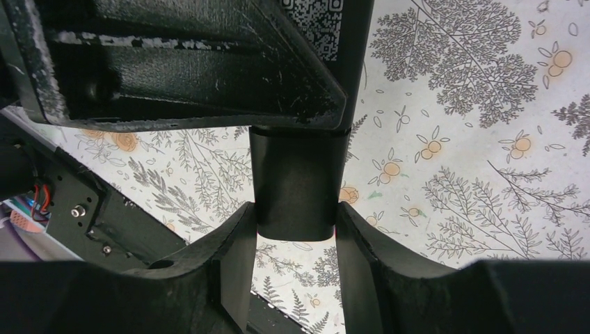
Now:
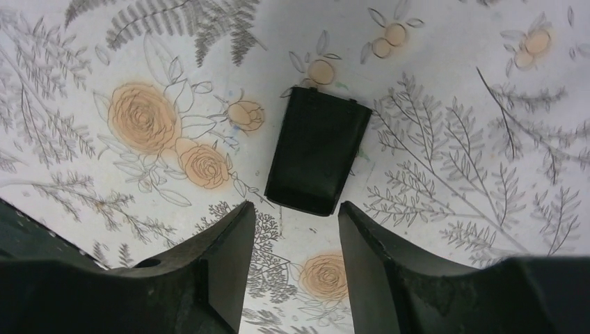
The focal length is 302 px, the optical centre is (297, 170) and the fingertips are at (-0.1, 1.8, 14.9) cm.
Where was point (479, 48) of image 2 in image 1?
[486, 150]
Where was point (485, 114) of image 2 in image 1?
[498, 185]
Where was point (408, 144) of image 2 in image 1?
[450, 206]
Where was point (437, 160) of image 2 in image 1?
[471, 214]
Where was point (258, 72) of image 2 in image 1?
[354, 171]
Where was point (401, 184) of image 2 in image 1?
[449, 230]
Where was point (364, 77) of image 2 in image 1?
[418, 170]
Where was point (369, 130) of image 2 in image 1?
[424, 199]
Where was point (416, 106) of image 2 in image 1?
[452, 184]
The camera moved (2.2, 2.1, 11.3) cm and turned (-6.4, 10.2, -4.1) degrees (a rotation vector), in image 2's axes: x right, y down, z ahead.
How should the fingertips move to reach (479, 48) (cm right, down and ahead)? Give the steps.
Match in image 1: (486, 150)
Lens distortion: small
With the camera's turn undone = (486, 150) rotated by (6.4, -10.2, 4.1) degrees = (422, 130)
Disparity in y = 130 - 48 = 82 px
Pixels from centre = 130 - 170 = -40 px
Depth = (focal length * move down - pixels from centre * move ahead) / disparity = (302 * 2.1 - (-40) * 11.3) / 82 = (634.2 - (-452)) / 82 = 1086.2 / 82 = 13.2 cm
Right of the camera = (x - centre x) * depth / focal length = (479 - 297) * 13.2 / 302 = 8.0 cm
Down from the camera = (y - centre y) * depth / focal length = (48 - 170) * 13.2 / 302 = -5.3 cm
From the fingertips = (right, down, depth) - fingertips = (8.0, -5.3, 13.2) - (-0.1, 1.8, 14.9) = (8.1, -7.1, -1.7) cm
Between the fingers? no
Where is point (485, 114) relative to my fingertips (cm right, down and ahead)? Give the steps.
Match in image 1: (498, 185)
Lens distortion: small
With the camera's turn undone = (498, 185) rotated by (6.4, -10.2, 4.1) degrees = (427, 163)
Disparity in x = 427 - 485 = -58 px
Pixels from centre = 427 - 297 = 130 px
Depth = (focal length * move right - pixels from centre * move ahead) / disparity = (302 * 2.2 - 130 * 11.3) / (-58) = (664.4 - 1469) / (-58) = -804.6 / (-58) = 13.9 cm
Right of the camera = (x - centre x) * depth / focal length = (485 - 297) * 13.9 / 302 = 8.7 cm
Down from the camera = (y - centre y) * depth / focal length = (114 - 170) * 13.9 / 302 = -2.6 cm
From the fingertips = (right, down, depth) - fingertips = (8.7, -2.6, 13.9) - (-0.1, 1.8, 14.9) = (8.8, -4.4, -1.0) cm
Between the fingers? no
